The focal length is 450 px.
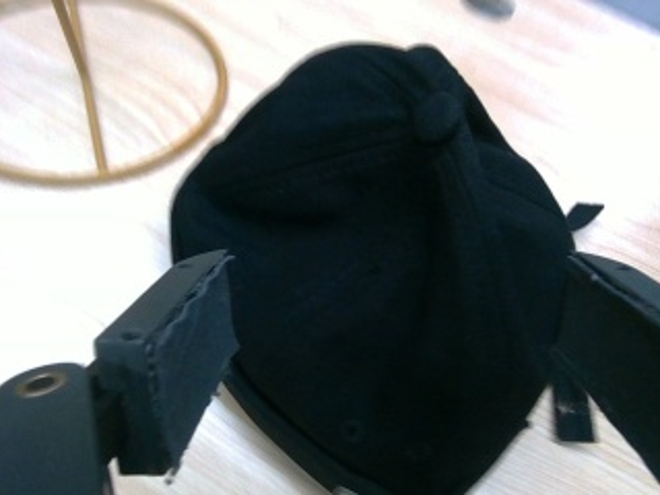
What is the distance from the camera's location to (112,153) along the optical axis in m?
0.246

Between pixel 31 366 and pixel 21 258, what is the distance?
0.171 feet

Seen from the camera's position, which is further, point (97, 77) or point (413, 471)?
point (97, 77)

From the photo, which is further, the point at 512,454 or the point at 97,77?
the point at 97,77

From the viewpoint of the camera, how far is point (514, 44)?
359 mm

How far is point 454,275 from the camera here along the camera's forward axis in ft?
0.465

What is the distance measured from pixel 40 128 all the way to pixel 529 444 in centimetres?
29.3

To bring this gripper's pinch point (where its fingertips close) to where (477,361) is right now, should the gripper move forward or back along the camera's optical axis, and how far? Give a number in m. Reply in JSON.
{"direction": "forward", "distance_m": 0.031}

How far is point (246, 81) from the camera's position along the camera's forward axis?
0.289 meters

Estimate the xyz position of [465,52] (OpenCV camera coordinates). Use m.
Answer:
(0.106, -0.152, 0.343)

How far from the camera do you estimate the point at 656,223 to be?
0.925ft

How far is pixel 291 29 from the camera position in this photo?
322 mm

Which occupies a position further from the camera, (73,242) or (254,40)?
(254,40)

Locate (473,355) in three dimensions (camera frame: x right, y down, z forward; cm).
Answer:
(4.6, 3.5, 14.2)

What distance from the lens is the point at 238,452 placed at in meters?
0.182

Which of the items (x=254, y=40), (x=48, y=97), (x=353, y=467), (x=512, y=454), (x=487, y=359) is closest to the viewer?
(x=487, y=359)

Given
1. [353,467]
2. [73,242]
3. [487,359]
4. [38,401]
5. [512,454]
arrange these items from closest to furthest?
[38,401] → [487,359] → [353,467] → [512,454] → [73,242]

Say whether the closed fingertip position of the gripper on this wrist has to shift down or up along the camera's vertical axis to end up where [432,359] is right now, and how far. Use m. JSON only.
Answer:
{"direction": "down", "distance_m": 0.031}

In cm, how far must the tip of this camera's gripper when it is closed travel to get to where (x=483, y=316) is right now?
4.7

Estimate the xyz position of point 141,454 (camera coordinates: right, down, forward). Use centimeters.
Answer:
(-2.8, 3.1, 6.8)

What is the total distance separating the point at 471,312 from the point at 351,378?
0.050 m

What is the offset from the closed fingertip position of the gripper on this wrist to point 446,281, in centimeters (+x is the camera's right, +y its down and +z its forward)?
(2.3, 0.5, 3.2)

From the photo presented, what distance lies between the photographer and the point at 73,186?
0.764 ft

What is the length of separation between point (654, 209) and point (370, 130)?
0.804ft

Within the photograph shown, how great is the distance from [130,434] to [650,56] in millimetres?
495

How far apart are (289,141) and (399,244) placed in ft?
0.187

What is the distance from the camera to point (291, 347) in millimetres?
167
